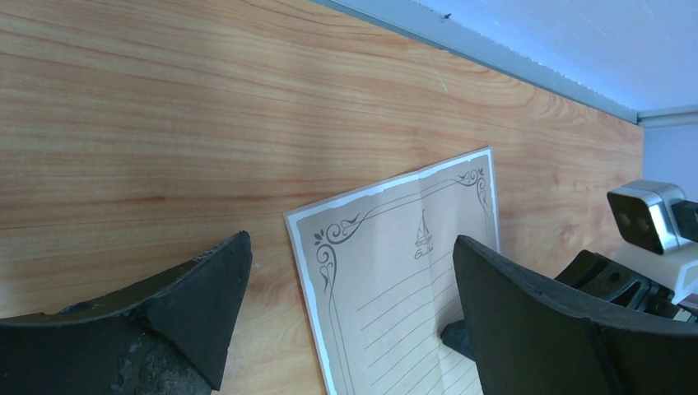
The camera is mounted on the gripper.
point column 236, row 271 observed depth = 131 millimeters.
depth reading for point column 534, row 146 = 341 millimeters.
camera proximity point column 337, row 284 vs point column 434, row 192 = Point column 337, row 284.
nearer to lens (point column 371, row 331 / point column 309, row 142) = Point column 309, row 142.
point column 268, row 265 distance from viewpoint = 162 millimeters.
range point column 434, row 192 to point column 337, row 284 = 95 millimeters.
